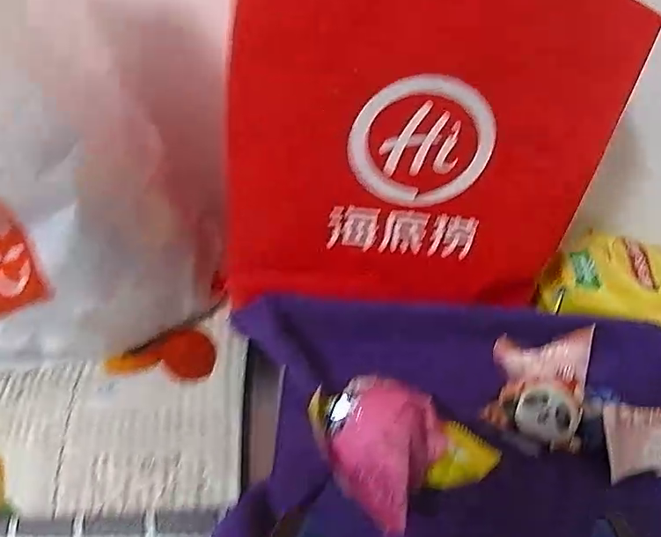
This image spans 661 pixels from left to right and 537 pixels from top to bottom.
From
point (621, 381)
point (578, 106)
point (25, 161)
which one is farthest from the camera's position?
point (621, 381)

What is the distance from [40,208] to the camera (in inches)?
10.23

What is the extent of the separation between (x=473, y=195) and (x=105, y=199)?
21.9 cm

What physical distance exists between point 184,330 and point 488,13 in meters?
0.288

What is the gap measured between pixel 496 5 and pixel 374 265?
18.6 centimetres

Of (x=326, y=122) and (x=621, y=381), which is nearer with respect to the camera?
(x=326, y=122)

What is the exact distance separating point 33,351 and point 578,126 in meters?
0.376

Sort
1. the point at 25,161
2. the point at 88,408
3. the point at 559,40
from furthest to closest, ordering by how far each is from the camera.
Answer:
the point at 88,408 → the point at 559,40 → the point at 25,161

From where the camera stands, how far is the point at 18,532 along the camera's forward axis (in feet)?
0.794

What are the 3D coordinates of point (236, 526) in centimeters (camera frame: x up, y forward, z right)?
(-11.9, 23.6, -5.0)

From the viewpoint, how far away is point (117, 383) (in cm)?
34.5

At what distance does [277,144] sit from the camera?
30.6cm

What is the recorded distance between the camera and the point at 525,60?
271mm

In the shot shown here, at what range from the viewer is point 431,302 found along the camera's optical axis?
0.379 m

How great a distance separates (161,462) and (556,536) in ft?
0.803

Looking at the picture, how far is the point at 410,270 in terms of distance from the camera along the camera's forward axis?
36.7 centimetres

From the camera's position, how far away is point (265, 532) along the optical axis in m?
0.248

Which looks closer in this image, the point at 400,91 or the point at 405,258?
the point at 400,91

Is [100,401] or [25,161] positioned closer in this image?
[25,161]

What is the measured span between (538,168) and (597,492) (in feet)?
0.702

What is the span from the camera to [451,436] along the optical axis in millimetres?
276

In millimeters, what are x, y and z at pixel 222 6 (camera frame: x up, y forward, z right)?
(183, 342, -83)

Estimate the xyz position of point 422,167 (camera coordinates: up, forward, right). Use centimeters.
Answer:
(6.1, 32.0, 5.2)
